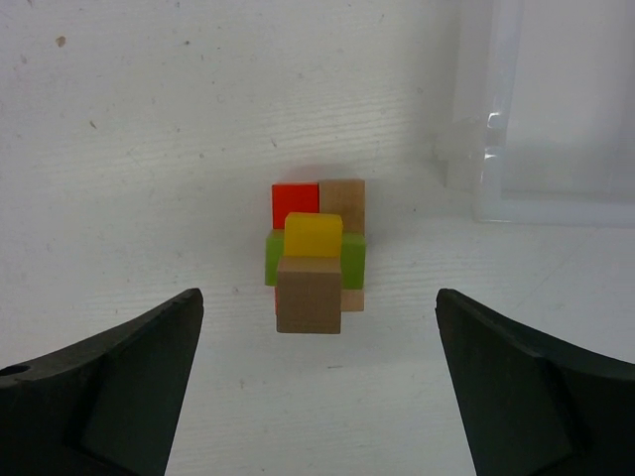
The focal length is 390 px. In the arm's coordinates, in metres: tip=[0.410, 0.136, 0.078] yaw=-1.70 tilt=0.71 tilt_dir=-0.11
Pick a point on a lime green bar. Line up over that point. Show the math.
Lime green bar: at (353, 242)
Going straight down, the gripper lands at: (321, 291)
Offset right in the image ≈ 0.015 m
Offset up in the image ≈ 0.011 m
Image right, in the arm's axes = (cos(yaw), sin(yaw)) = (cos(-1.70), sin(-1.70)) = (-0.129, -0.992)
Image up, in the arm's axes = (-sin(yaw), cos(yaw)) = (0.992, -0.129)
Move = offset right × image right + offset up × image up = 0.015 × (-0.129, -0.992) + 0.011 × (0.992, -0.129) = (0.009, -0.016) m
New position = tip + move = (0.410, 0.136) + (0.009, -0.016) = (0.419, 0.120) m
Distance to move = √(0.009² + (-0.016)²) = 0.018 m
Lined up before moving (within 0.02 m)? 0.018 < 0.02, so yes
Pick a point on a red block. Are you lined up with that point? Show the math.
Red block: at (290, 197)
Going straight down, the gripper lands at: (321, 291)
Offset right in the image ≈ -0.019 m
Offset up in the image ≈ 0.032 m
Image right, in the arm's axes = (cos(yaw), sin(yaw)) = (cos(-1.70), sin(-1.70)) = (-0.129, -0.992)
Image up, in the arm's axes = (-sin(yaw), cos(yaw)) = (0.992, -0.129)
Move = offset right × image right + offset up × image up = -0.019 × (-0.129, -0.992) + 0.032 × (0.992, -0.129) = (0.034, 0.015) m
New position = tip + move = (0.410, 0.136) + (0.034, 0.015) = (0.444, 0.151) m
Distance to move = √(0.034² + 0.015²) = 0.037 m
Lined up (within 0.02 m)? 0.037 ≥ 0.02, so no
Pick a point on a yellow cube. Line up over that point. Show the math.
Yellow cube: at (312, 233)
Going straight down, the gripper lands at: (321, 291)
Offset right in the image ≈ -0.005 m
Offset up in the image ≈ 0.020 m
Image right, in the arm's axes = (cos(yaw), sin(yaw)) = (cos(-1.70), sin(-1.70)) = (-0.129, -0.992)
Image up, in the arm's axes = (-sin(yaw), cos(yaw)) = (0.992, -0.129)
Move = offset right × image right + offset up × image up = -0.005 × (-0.129, -0.992) + 0.020 × (0.992, -0.129) = (0.020, 0.002) m
New position = tip + move = (0.410, 0.136) + (0.020, 0.002) = (0.430, 0.138) m
Distance to move = √(0.020² + 0.002²) = 0.02010 m
Lined up before moving (within 0.02 m)? 0.02010 ≥ 0.02, so no
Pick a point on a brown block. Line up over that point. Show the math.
Brown block: at (342, 197)
Going straight down, the gripper lands at: (321, 291)
Offset right in the image ≈ 0.010 m
Offset up in the image ≈ 0.033 m
Image right, in the arm's axes = (cos(yaw), sin(yaw)) = (cos(-1.70), sin(-1.70)) = (-0.129, -0.992)
Image up, in the arm's axes = (-sin(yaw), cos(yaw)) = (0.992, -0.129)
Move = offset right × image right + offset up × image up = 0.010 × (-0.129, -0.992) + 0.033 × (0.992, -0.129) = (0.031, -0.014) m
New position = tip + move = (0.410, 0.136) + (0.031, -0.014) = (0.441, 0.122) m
Distance to move = √(0.031² + (-0.014)²) = 0.034 m
Lined up before moving (within 0.02 m)? 0.034 ≥ 0.02, so no
